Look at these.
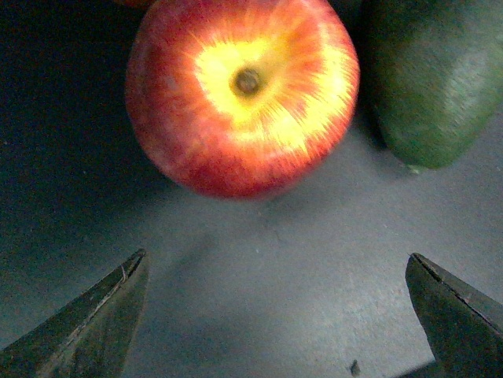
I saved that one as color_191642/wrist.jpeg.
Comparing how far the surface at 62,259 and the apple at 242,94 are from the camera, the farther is the surface at 62,259.
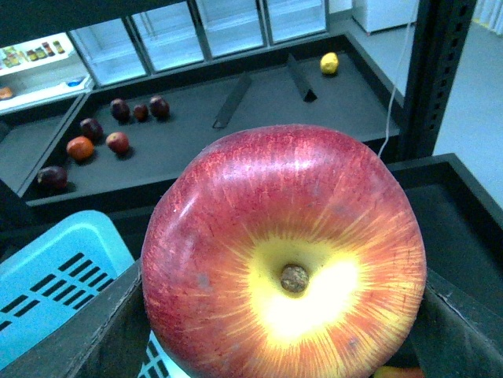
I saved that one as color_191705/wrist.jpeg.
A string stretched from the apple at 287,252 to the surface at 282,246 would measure 2 millimeters.
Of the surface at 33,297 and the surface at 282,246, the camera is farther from the surface at 33,297.
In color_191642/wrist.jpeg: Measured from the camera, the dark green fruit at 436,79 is 116 millimeters away.
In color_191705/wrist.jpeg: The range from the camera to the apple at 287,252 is 70 millimeters.
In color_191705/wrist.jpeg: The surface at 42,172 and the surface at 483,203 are 1190 millimeters apart.
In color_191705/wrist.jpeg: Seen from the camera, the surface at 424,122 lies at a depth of 672 millimeters.
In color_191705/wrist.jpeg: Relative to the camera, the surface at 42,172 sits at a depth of 1002 millimeters.
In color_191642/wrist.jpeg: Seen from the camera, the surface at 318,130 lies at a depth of 93 millimeters.
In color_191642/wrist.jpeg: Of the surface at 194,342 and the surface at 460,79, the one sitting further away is the surface at 194,342.
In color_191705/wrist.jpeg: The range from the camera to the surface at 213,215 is 67 millimeters.
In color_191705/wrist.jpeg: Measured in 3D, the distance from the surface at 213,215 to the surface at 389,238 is 39 millimeters.
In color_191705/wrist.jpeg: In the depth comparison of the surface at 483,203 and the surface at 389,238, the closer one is the surface at 389,238.
